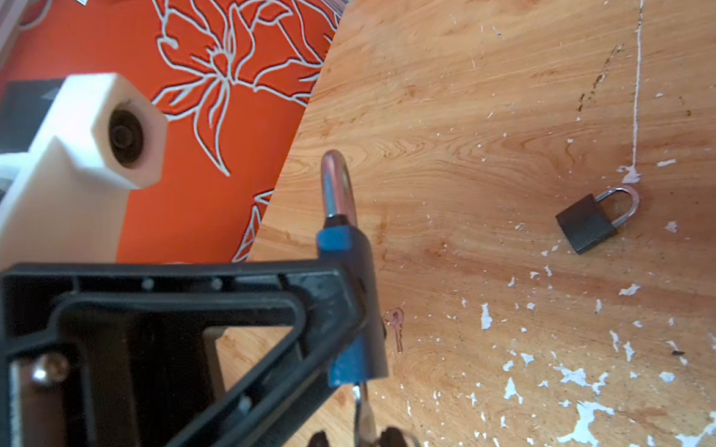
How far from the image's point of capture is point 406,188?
46.1cm

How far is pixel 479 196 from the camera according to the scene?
1.243 feet

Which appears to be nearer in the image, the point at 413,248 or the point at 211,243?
the point at 413,248

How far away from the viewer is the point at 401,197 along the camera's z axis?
1.515 ft

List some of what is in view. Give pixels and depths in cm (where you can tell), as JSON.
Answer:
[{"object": "blue padlock", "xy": [346, 242], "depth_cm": 10.1}, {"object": "small metal key", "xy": [365, 424]}]

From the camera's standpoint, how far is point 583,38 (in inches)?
14.06

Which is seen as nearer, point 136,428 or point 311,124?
point 136,428

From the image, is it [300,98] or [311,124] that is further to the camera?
[300,98]

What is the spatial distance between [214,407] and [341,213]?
5.0 cm

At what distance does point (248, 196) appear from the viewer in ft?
2.510

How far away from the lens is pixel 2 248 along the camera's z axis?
0.382 ft

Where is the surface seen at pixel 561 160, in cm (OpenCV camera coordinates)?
(16.4, -4.8, 33.1)

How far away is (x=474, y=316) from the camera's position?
0.337 metres

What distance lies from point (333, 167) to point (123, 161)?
8.2cm

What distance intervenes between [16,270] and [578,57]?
40.2 centimetres

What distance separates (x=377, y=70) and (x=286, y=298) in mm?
571

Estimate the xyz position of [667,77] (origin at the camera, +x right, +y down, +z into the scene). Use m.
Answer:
(0.220, -0.097, 0.291)

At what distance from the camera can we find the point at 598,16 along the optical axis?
1.162 feet
